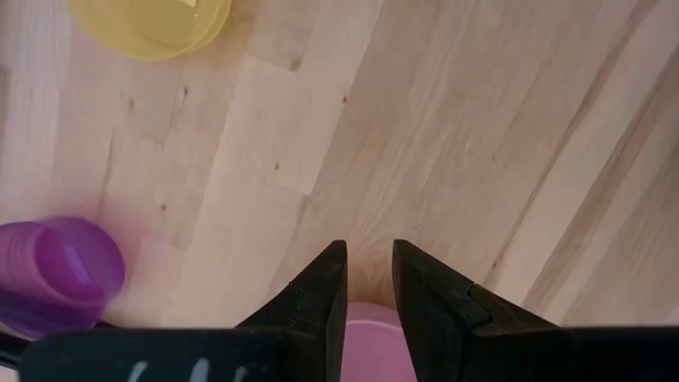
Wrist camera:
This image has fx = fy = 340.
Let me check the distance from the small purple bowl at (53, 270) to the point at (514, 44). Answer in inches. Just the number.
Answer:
18.5
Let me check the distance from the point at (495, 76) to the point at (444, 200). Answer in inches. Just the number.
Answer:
4.5
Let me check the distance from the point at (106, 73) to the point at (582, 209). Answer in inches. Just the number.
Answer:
17.4
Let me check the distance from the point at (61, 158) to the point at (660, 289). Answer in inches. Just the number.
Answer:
23.1
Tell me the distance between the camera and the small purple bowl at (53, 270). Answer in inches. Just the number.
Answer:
13.1
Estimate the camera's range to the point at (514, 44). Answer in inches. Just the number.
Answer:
11.0
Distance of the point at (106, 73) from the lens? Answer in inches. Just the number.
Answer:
11.6
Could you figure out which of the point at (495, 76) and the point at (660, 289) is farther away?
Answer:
point at (660, 289)
